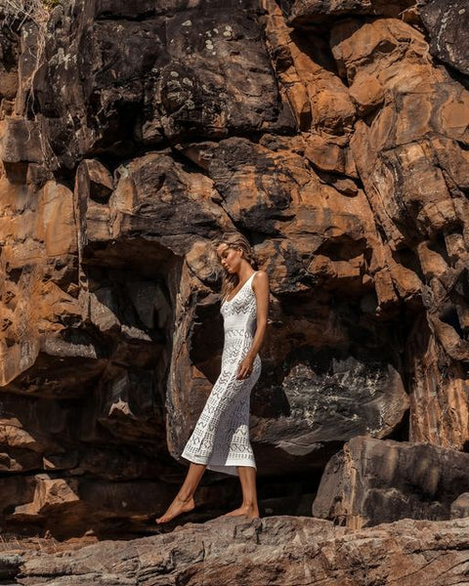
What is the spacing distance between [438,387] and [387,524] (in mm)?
2745

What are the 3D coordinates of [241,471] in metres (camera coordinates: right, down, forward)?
(0.05, 1.33, 8.84)

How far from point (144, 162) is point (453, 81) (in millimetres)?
2741

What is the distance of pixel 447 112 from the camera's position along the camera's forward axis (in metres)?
9.67

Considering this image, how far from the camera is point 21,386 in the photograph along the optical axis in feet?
38.4

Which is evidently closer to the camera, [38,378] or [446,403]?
[446,403]

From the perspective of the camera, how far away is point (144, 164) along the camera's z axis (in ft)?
34.1

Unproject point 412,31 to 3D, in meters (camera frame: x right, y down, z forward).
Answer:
(1.54, -2.26, 10.28)

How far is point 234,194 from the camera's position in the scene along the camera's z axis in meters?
10.1

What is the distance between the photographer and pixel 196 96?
1023 centimetres

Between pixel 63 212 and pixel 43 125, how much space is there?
991mm

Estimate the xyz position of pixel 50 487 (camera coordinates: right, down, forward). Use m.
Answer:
(-1.86, 1.97, 12.00)

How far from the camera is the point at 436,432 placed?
9.94 meters

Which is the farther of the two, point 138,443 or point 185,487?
point 138,443

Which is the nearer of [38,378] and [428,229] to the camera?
[428,229]

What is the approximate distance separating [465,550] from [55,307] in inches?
218

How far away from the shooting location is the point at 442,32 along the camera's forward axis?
9922 mm

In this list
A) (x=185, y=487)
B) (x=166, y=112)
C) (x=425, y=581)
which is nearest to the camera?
(x=425, y=581)

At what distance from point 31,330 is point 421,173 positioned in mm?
4119

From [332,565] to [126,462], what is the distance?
5273 millimetres

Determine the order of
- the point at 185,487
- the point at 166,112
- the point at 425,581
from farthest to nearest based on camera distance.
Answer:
the point at 166,112 > the point at 185,487 > the point at 425,581

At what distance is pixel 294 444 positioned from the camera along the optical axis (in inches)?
410

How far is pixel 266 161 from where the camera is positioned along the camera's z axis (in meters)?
10.2
